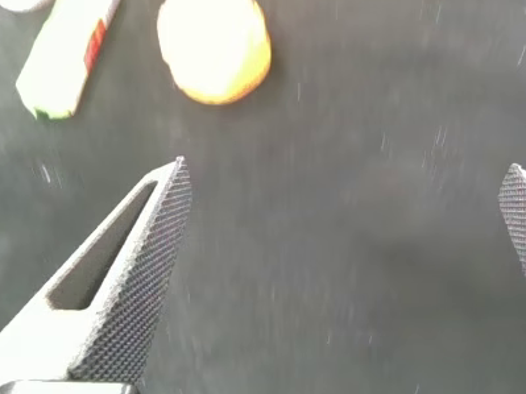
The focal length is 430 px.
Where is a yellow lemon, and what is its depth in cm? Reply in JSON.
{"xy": [212, 28], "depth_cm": 27.2}
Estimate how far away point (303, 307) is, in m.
0.247
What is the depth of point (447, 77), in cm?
32.6
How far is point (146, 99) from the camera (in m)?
0.307
